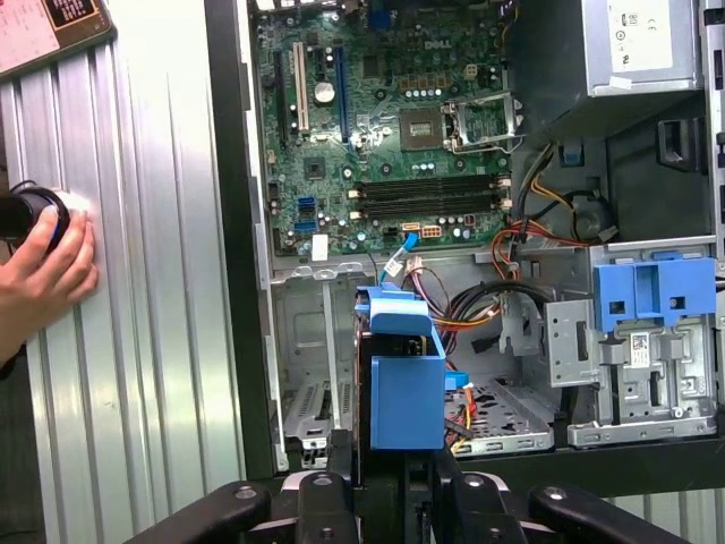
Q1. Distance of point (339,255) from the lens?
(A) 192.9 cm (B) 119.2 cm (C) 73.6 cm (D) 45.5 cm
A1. D

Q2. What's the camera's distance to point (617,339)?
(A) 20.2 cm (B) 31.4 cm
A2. B

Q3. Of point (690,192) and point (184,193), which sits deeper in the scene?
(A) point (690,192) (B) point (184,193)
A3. B

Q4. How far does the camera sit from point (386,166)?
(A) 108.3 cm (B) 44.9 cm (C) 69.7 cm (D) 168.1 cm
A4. B

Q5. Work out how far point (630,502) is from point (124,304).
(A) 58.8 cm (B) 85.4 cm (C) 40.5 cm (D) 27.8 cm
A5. A

